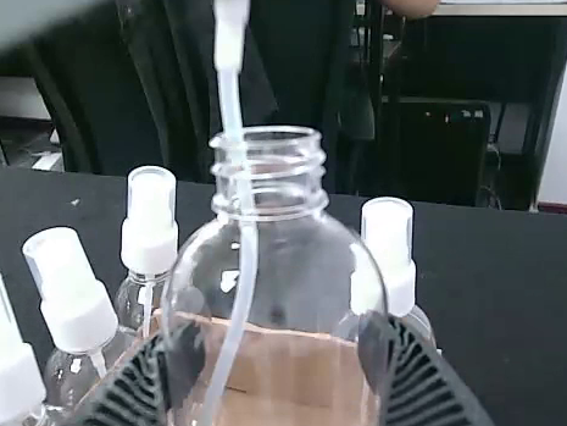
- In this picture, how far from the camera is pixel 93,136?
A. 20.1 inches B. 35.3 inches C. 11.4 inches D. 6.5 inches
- B
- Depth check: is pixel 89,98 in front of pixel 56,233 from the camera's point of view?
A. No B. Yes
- A
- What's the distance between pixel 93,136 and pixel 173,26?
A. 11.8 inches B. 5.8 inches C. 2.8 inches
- A
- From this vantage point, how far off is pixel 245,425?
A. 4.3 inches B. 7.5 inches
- A
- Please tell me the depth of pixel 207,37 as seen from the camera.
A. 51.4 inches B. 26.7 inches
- B
